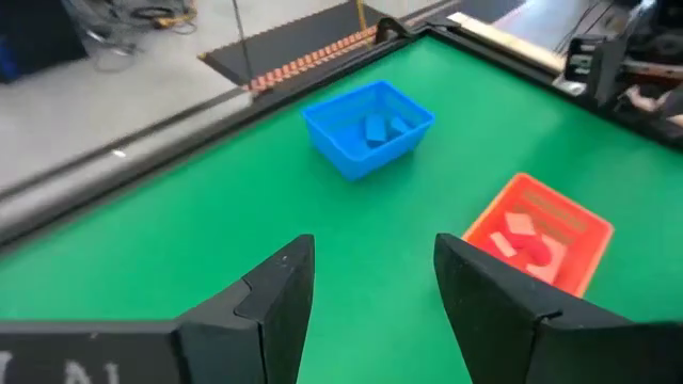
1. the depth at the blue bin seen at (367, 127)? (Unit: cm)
Looks like 50.7 centimetres.
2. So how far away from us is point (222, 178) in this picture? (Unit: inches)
Close to 17.3 inches.
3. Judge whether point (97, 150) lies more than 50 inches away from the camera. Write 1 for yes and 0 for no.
1
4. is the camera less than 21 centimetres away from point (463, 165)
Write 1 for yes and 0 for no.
0
